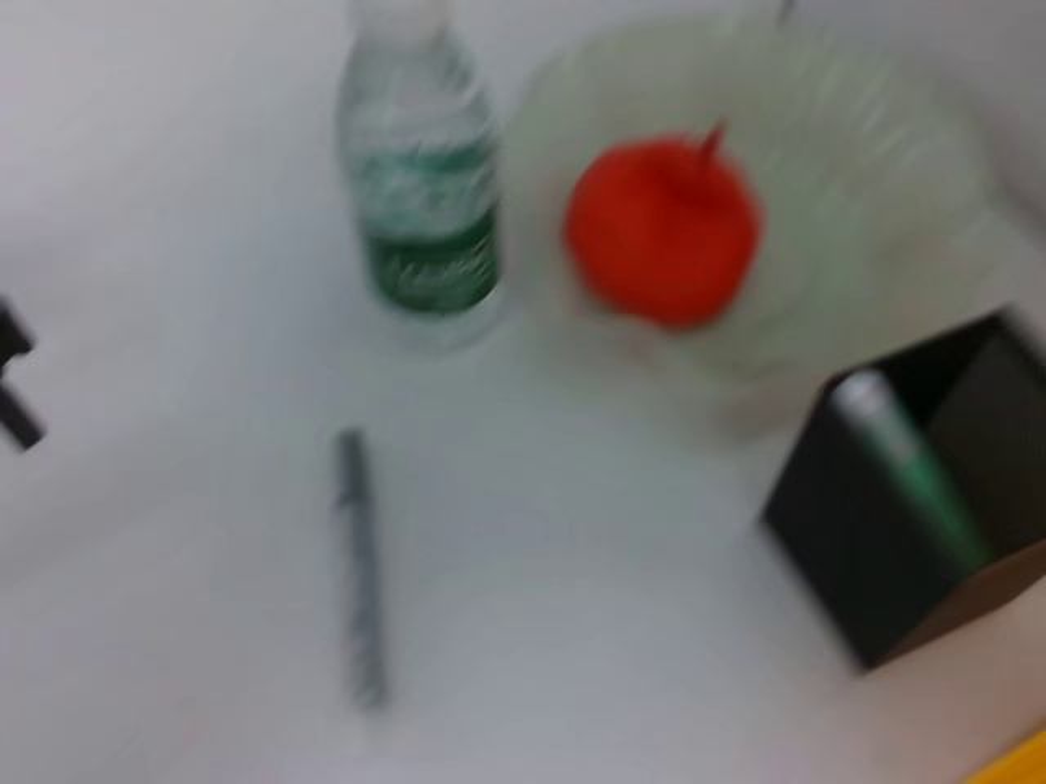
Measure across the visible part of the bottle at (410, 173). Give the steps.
True size ≈ 5.4 cm
Opposite edges: (345, 177), (493, 170)
Size in pixels = √((493 - 345)² + (177 - 170)²) = 148 px
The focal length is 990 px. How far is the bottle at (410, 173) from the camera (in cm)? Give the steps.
Depth = focal length · true size / size in pixels = 990 · 5.4 / 148 = 36.1 cm
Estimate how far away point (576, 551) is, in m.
0.391
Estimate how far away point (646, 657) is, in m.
0.369
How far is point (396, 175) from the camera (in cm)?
34.8
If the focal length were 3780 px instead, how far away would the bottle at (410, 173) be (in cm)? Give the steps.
Depth = focal length · true size / size in pixels = 3780 · 5.4 / 148 = 137.9 cm
